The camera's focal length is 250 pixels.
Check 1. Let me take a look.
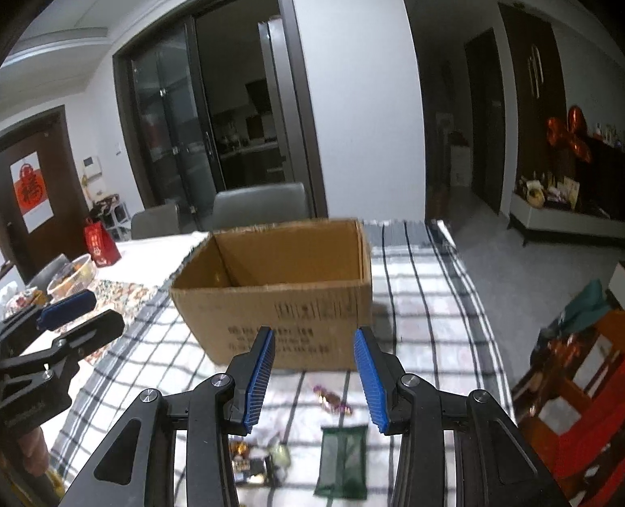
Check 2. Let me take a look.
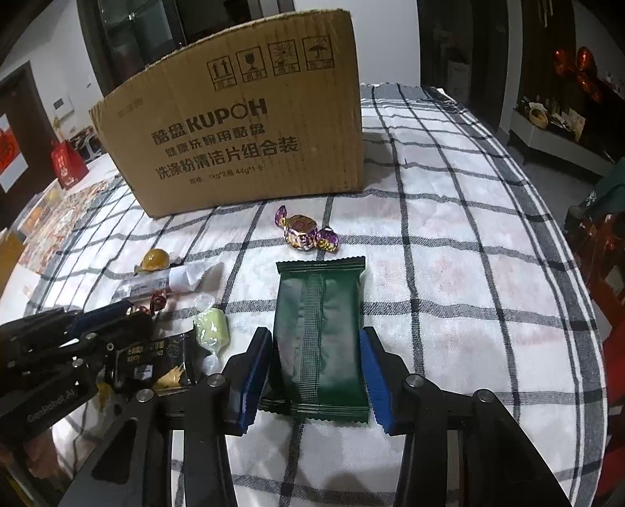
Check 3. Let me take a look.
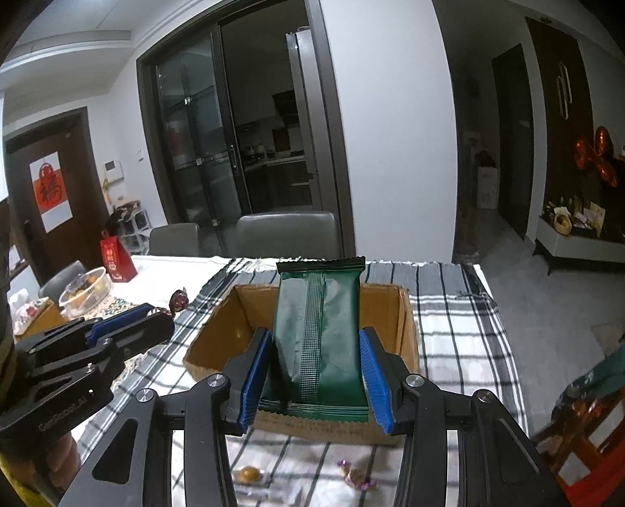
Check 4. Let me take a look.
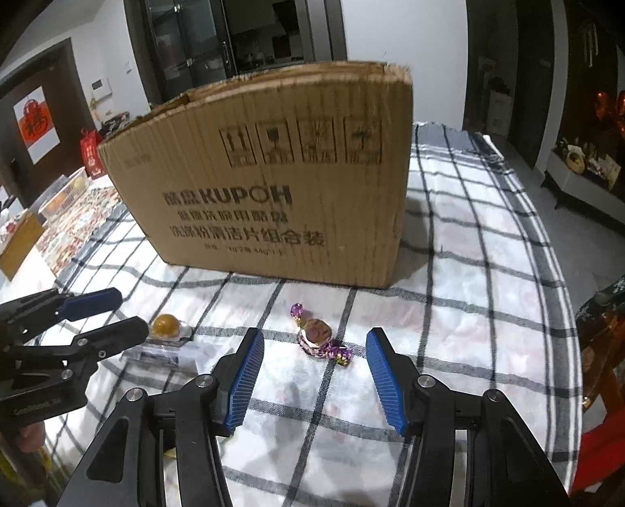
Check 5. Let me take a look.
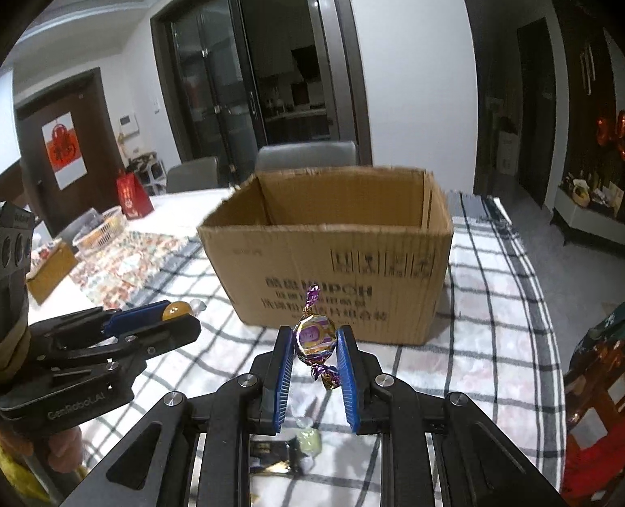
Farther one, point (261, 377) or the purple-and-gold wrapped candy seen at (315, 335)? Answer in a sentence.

When point (261, 377) and the purple-and-gold wrapped candy seen at (315, 335) are compared by camera distance, the farther is the purple-and-gold wrapped candy seen at (315, 335).

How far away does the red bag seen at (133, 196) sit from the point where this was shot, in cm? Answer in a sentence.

In camera coordinates, the red bag seen at (133, 196) has a depth of 75.9 cm.

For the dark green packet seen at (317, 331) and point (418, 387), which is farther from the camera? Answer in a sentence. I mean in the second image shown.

Out of the dark green packet seen at (317, 331) and point (418, 387), the one further from the camera is the dark green packet seen at (317, 331).

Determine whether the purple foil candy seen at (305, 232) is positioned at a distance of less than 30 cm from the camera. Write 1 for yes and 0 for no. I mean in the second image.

1

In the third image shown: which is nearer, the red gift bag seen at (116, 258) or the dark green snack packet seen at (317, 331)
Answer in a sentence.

Out of the red gift bag seen at (116, 258) and the dark green snack packet seen at (317, 331), closest to the camera is the dark green snack packet.

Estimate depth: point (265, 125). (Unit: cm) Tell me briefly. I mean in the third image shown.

The image puts point (265, 125) at a depth of 348.1 cm.

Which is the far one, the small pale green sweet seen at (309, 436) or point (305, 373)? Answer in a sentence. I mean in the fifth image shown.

Comparing how far the small pale green sweet seen at (309, 436) and point (305, 373) are from the camera, the farther is point (305, 373).

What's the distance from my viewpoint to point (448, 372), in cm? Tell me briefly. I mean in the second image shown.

The image puts point (448, 372) at a depth of 10.6 cm.

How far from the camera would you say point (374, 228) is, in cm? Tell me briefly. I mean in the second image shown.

Along the camera's viewing axis, point (374, 228) is 17.8 cm out.

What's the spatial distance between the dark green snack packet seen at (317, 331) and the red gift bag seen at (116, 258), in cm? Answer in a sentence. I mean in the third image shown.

The real-world distance between the dark green snack packet seen at (317, 331) and the red gift bag seen at (116, 258) is approximately 96.8 cm.

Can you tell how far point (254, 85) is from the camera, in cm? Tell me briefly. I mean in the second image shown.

The camera is separated from point (254, 85) by 13.5 cm.

